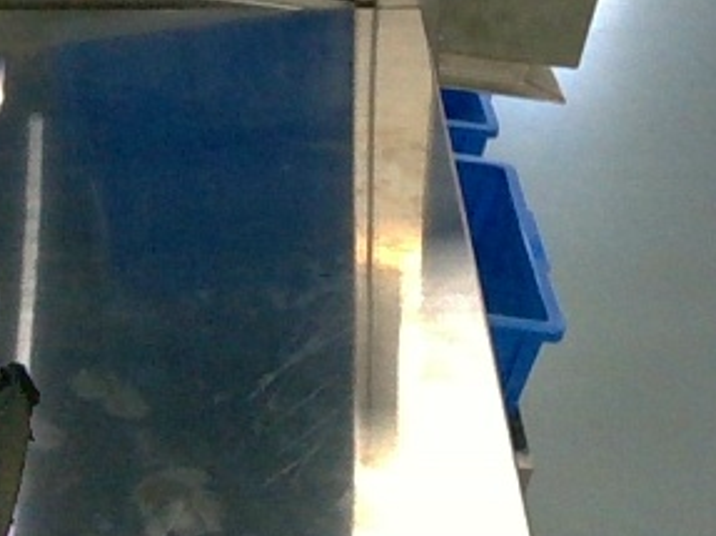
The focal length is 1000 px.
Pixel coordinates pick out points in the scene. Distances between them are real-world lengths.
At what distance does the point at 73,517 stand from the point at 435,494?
127 mm

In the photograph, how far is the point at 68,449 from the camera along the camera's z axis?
38.0 centimetres

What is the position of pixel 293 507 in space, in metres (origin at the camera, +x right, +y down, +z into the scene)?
(-0.023, 0.084, 0.360)

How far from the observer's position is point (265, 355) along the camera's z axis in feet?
1.394

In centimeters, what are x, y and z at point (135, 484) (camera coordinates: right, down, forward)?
(-8.1, 7.8, 36.7)

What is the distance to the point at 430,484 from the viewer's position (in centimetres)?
37.1

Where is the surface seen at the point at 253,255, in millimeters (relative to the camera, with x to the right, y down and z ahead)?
(-51, -6, 483)

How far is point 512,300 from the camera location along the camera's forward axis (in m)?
1.187

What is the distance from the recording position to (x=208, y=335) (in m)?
0.435

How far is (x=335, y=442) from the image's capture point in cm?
38.5

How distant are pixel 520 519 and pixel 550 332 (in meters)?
0.754

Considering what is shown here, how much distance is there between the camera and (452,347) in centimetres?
43.3

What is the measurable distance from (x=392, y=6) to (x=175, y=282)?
35.7 centimetres

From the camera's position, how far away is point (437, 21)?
0.739 meters

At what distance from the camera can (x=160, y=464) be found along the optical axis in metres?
0.375
